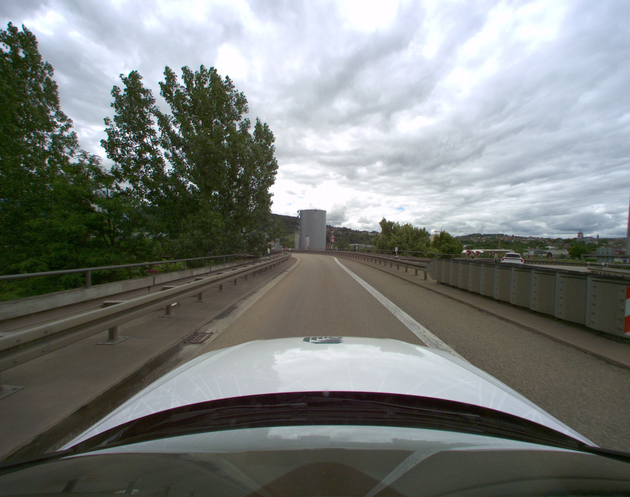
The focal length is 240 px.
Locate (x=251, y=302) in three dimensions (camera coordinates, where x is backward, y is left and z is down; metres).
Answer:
(-6.57, 1.71, 1.46)

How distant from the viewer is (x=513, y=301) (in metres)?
5.25

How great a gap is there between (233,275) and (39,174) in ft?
34.9

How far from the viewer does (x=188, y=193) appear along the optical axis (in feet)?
37.0

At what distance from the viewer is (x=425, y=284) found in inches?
345

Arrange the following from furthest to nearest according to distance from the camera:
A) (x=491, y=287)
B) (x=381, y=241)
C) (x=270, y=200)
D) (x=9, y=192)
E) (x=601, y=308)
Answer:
(x=381, y=241)
(x=270, y=200)
(x=9, y=192)
(x=491, y=287)
(x=601, y=308)

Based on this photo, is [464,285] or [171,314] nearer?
[171,314]

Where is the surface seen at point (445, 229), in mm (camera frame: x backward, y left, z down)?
(-38711, -21330, -3133)

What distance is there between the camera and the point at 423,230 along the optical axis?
2974 cm

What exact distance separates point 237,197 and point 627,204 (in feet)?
44.2

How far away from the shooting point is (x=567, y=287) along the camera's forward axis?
4119 millimetres

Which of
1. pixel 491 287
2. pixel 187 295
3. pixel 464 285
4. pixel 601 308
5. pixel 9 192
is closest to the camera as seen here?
pixel 601 308

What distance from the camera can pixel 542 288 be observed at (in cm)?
461

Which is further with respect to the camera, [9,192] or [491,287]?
[9,192]

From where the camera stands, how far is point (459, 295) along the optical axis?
689cm

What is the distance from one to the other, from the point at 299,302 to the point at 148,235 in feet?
42.8

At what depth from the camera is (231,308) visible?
6.00m

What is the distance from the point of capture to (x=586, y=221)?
3738 millimetres

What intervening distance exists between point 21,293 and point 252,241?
9.21 meters

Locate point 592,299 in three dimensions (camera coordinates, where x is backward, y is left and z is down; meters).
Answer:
(-3.70, -4.36, 0.78)

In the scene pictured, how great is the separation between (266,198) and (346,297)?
8955 millimetres

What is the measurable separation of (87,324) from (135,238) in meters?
13.6

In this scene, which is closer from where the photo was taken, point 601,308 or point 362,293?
point 601,308
